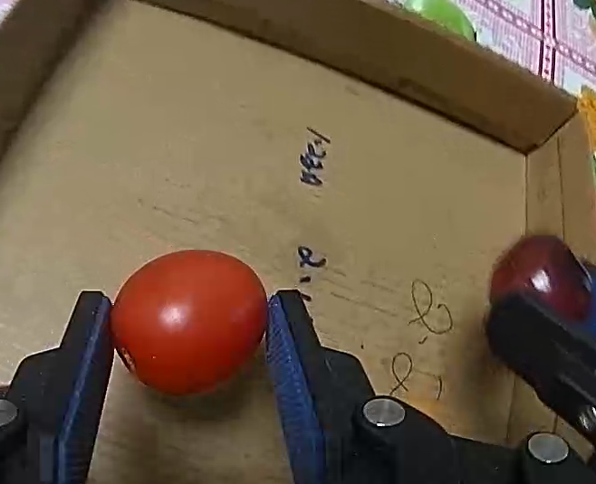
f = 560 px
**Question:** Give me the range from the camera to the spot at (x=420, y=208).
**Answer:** ~19.7 cm

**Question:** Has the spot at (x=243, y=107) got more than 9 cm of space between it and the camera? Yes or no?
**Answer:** yes

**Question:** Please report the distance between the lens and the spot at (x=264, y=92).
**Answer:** ~19.5 cm

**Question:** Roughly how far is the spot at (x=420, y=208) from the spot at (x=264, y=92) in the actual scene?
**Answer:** ~7.0 cm

